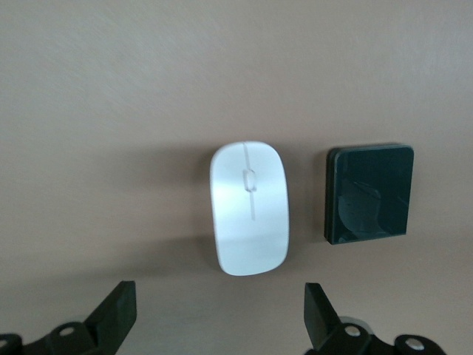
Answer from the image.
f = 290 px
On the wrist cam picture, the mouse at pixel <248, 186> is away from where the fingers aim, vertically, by 2.1 in up.
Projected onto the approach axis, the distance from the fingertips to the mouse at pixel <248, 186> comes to 2.4 in.
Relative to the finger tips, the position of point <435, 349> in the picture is lower.
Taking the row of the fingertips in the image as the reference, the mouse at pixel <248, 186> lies above it.
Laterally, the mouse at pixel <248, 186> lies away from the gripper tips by 0.7 in right.
